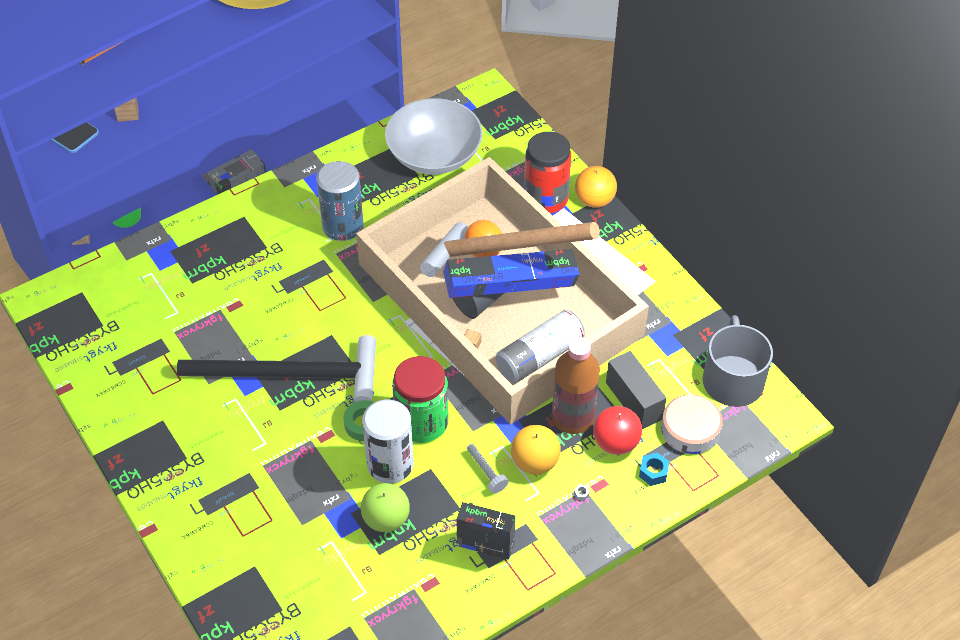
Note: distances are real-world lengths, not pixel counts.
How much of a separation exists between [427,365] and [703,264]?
0.946 m

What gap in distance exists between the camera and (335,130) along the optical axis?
343.1cm

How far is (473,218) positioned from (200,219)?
43.8 centimetres

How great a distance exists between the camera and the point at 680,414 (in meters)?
2.173

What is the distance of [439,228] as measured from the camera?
7.950 feet

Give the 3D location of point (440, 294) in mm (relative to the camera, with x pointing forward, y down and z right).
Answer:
(2343, -39, -61)

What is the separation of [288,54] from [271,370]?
113.1 cm

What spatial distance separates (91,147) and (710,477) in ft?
4.927

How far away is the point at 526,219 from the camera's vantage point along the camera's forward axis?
2.397 m

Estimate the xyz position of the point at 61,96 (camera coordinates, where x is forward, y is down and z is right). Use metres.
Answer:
(2.892, -0.426, -0.798)

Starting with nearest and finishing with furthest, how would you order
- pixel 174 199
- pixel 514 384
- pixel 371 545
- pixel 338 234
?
pixel 371 545, pixel 514 384, pixel 338 234, pixel 174 199

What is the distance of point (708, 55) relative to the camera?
2.564 metres

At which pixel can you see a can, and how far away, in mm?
(388, 441), 2050 mm

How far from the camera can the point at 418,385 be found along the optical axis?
6.893ft

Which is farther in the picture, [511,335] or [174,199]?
[174,199]

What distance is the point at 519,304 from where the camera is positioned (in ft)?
7.650

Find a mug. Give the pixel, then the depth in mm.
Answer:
(737,364), 2264 mm

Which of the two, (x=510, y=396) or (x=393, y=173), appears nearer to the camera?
(x=510, y=396)

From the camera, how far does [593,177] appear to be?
7.913 ft
